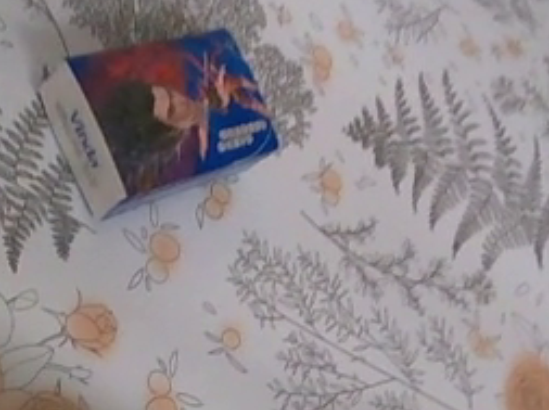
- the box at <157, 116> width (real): 5 centimetres.
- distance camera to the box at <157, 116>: 29 centimetres.
